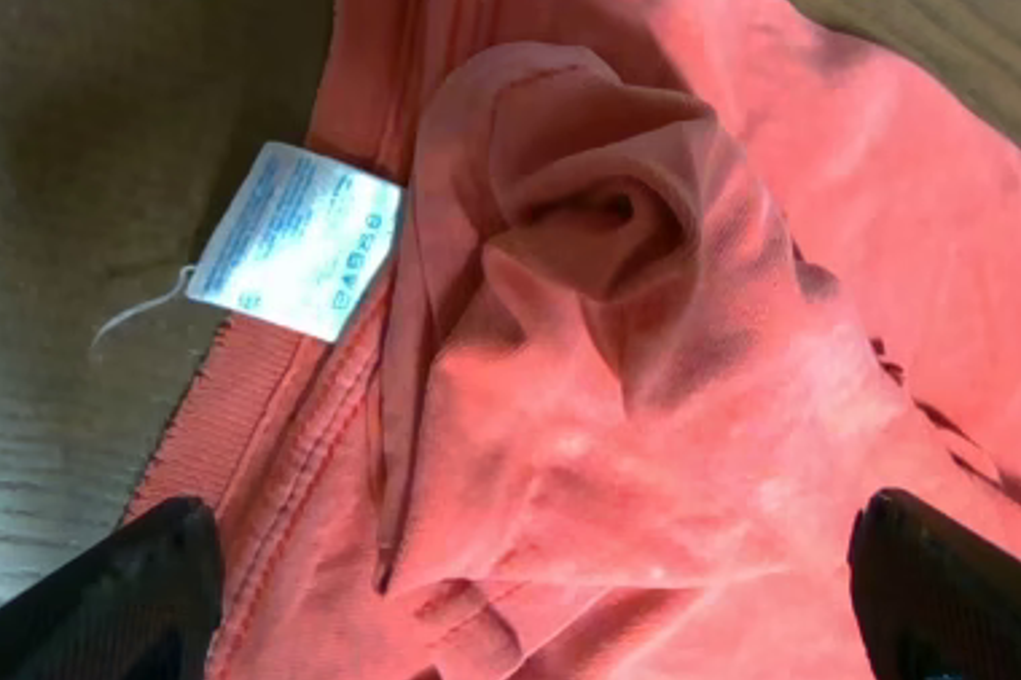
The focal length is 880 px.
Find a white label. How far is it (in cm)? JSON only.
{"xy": [296, 253], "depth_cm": 15.9}
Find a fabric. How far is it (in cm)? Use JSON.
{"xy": [659, 442], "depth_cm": 15.8}
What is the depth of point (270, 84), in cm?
16.6
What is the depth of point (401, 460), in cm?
16.1
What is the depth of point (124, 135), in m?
0.155
